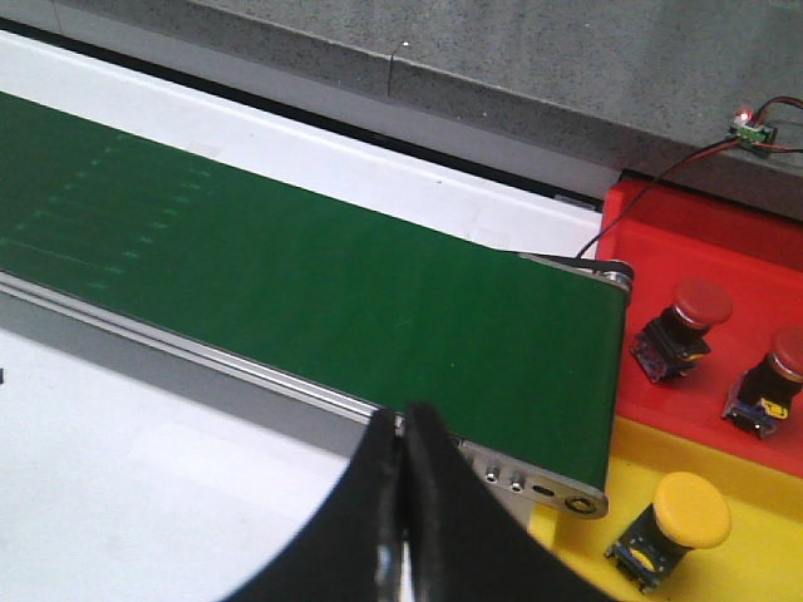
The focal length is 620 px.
**Tell me whether the jaws would still fall short of the red button at [700, 300] once pushed 46 cm along their axis.
a) Yes
b) No**
b

**After a 41 cm push forward along its pointing axis, is the end effector still shy of the green conveyor belt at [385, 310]?
a) No
b) Yes**
a

**sideways offset the yellow tray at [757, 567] vs gripper
a) right by 21 cm
b) left by 21 cm**
a

**Side of the red button at [700, 300] with respect to the end effector: left or right?
a) right
b) left**
a

**aim check on the green conveyor belt, tolerance 5 cm
a) Yes
b) No**
b

